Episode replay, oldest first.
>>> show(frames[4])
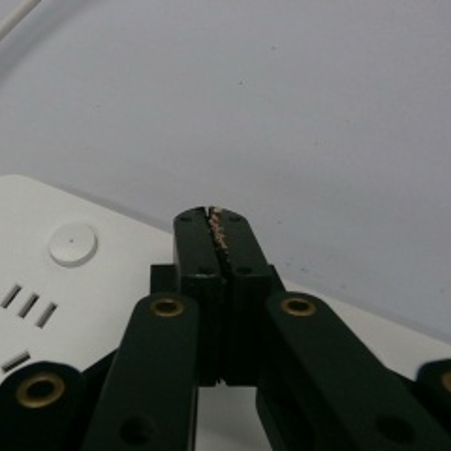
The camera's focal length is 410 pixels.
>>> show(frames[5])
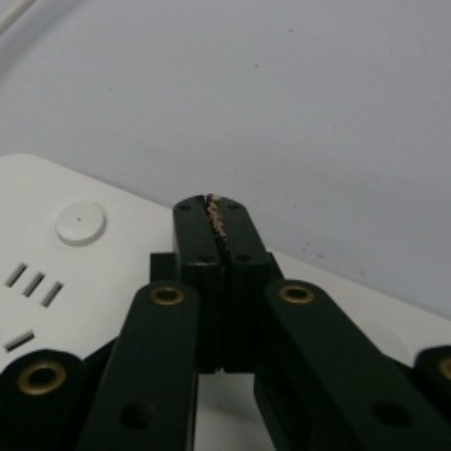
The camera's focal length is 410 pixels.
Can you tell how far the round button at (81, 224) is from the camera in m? 0.118 m.
